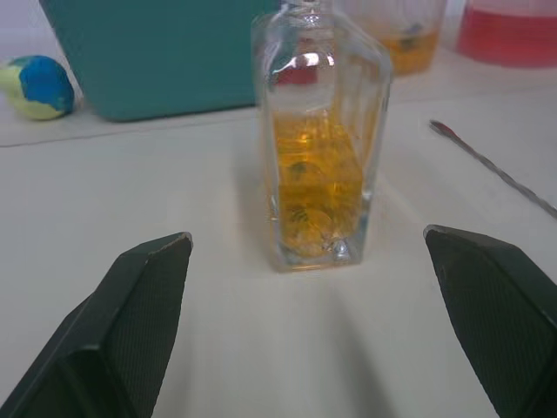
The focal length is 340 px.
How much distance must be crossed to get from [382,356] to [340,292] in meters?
0.040

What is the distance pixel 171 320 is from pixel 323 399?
0.090m

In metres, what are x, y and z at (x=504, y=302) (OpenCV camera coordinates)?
(0.044, 0.019, 0.067)

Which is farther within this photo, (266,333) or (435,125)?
(435,125)

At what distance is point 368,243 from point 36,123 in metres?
0.383

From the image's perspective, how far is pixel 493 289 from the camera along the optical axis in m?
0.070

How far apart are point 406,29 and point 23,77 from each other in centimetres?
42.5

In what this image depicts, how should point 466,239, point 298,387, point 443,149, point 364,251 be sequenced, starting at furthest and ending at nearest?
point 443,149
point 364,251
point 298,387
point 466,239

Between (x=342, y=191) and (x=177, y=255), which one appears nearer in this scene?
(x=177, y=255)

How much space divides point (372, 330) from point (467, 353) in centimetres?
8.7

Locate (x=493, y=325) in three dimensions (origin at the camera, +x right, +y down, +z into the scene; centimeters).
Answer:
(4.4, 2.4, 7.0)

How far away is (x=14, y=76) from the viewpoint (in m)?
0.331

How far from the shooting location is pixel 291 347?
160mm

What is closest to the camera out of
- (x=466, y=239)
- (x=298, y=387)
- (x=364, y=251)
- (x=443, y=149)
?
(x=466, y=239)

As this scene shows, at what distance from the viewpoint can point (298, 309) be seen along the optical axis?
0.177 m

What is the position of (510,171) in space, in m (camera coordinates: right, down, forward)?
(0.176, -0.028, 0.257)

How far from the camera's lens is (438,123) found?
0.324 m

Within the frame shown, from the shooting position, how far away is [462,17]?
1.564 ft

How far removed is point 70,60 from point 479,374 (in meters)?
0.385

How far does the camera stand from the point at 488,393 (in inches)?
2.87

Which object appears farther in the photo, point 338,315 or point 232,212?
point 232,212

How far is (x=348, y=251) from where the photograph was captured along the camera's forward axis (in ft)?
0.652

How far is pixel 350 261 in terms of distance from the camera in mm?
200
